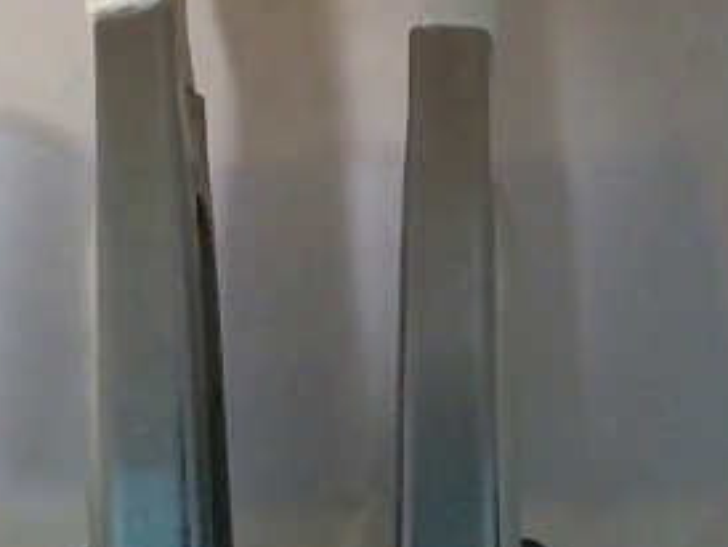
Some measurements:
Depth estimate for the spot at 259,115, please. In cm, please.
24.2

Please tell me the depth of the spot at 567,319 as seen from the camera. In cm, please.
25.7

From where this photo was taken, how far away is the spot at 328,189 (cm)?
24.4

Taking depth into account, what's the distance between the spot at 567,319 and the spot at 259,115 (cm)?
8.9

